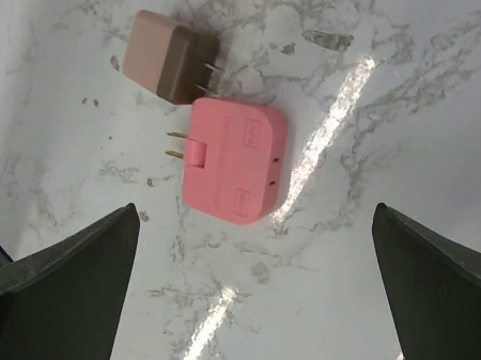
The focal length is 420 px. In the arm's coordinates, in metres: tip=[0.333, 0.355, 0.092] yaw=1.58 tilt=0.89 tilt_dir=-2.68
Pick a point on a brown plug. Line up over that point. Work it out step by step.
Brown plug: pixel (170, 57)
Where the gripper would land: (327, 186)
Offset right in the image ≈ -0.077 m
Offset up in the image ≈ 0.069 m
Image right, in the arm's axes = (cos(yaw), sin(yaw)) = (cos(1.58), sin(1.58)) = (-0.009, 1.000)
Image up, in the arm's axes = (-sin(yaw), cos(yaw)) = (-1.000, -0.009)
Move = offset right × image right + offset up × image up = -0.077 × (-0.009, 1.000) + 0.069 × (-1.000, -0.009) = (-0.068, -0.078) m
Target = tip + move = (0.333, 0.355) + (-0.068, -0.078) = (0.265, 0.277) m
Length of the move = √((-0.068)² + (-0.078)²) = 0.103 m
Lined up already (within 0.02 m)? 0.103 ≥ 0.02, so no
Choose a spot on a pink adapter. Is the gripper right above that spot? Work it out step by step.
Pink adapter: pixel (232, 155)
Where the gripper would land: (327, 186)
Offset right in the image ≈ -0.048 m
Offset up in the image ≈ 0.016 m
Image right, in the arm's axes = (cos(yaw), sin(yaw)) = (cos(1.58), sin(1.58)) = (-0.009, 1.000)
Image up, in the arm's axes = (-sin(yaw), cos(yaw)) = (-1.000, -0.009)
Move = offset right × image right + offset up × image up = -0.048 × (-0.009, 1.000) + 0.016 × (-1.000, -0.009) = (-0.016, -0.048) m
Target = tip + move = (0.333, 0.355) + (-0.016, -0.048) = (0.317, 0.307) m
Length of the move = √((-0.016)² + (-0.048)²) = 0.051 m
Lined up (within 0.02 m)? 0.051 ≥ 0.02, so no
